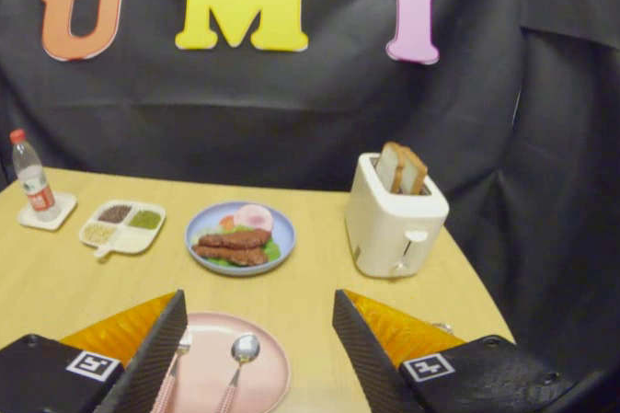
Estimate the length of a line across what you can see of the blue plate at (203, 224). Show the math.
True size ≈ 20.8 cm
Edge pixels: (185, 238), (294, 238)
Size in pixels = 294 - 185 = 109 px
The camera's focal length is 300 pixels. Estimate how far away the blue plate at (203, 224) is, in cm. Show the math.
Distance from the camera = focal length × true size / size in pixels = 300 × 20.8 / 109 = 57.2 cm
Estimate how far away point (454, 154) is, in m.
0.818
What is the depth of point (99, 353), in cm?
6.8
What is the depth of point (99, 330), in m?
0.084
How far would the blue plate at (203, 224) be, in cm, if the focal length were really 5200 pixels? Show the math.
Distance from the camera = focal length × true size / size in pixels = 5200 × 20.8 / 109 = 992.3 cm
